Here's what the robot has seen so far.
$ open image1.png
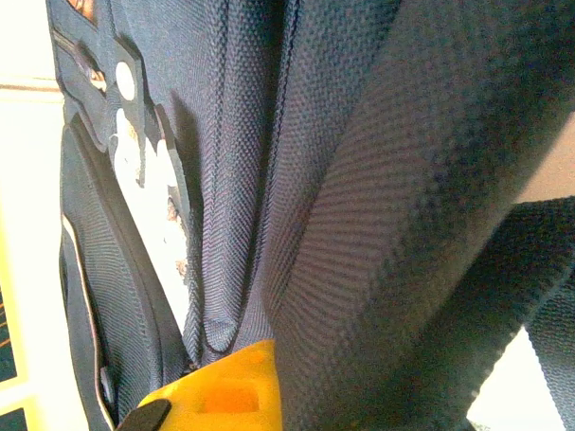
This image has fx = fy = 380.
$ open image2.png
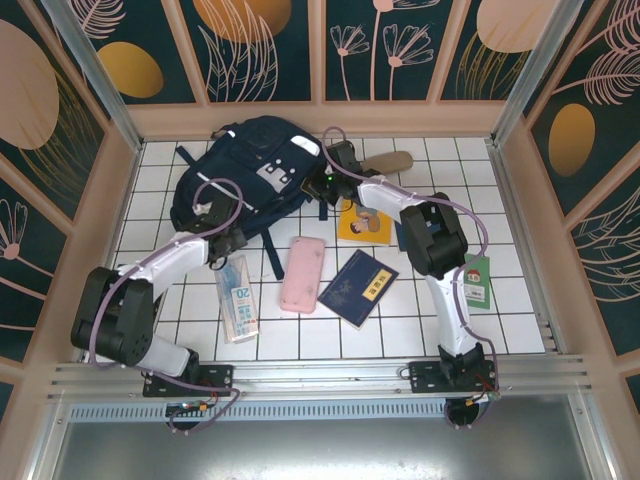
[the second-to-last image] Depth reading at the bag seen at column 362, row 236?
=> 61 mm
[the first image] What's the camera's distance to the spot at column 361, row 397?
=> 62 mm
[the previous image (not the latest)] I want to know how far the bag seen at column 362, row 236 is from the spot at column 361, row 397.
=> 27 mm
